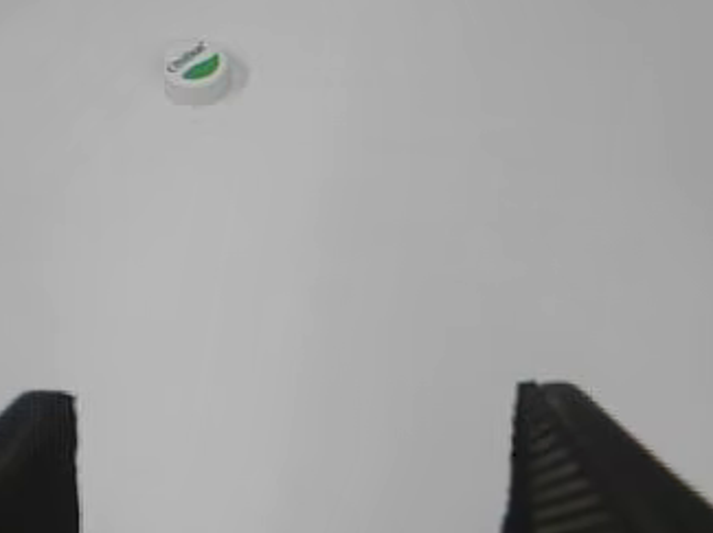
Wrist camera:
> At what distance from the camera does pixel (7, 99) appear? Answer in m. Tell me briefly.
Roughly 0.464 m from the viewpoint.
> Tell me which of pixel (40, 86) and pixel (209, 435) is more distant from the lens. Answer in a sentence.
That would be pixel (40, 86).
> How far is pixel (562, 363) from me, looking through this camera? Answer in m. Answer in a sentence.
It's roughly 0.413 m from the lens.
